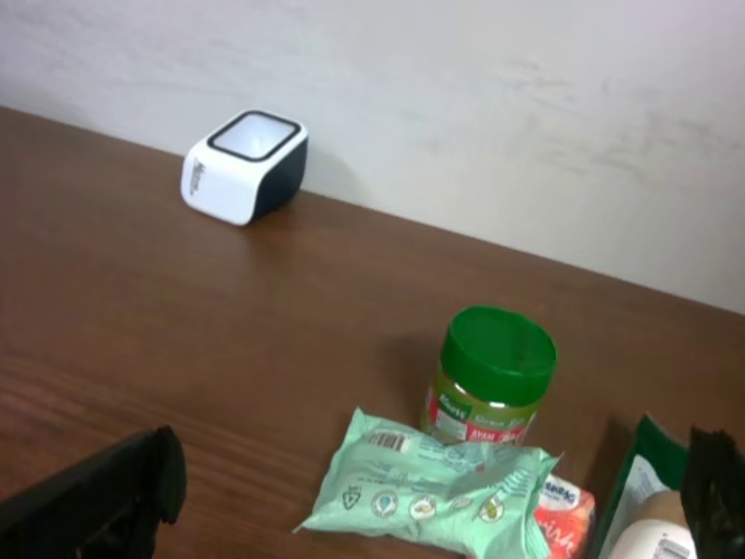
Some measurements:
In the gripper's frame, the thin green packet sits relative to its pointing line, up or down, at 126 mm down.
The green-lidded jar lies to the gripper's right.
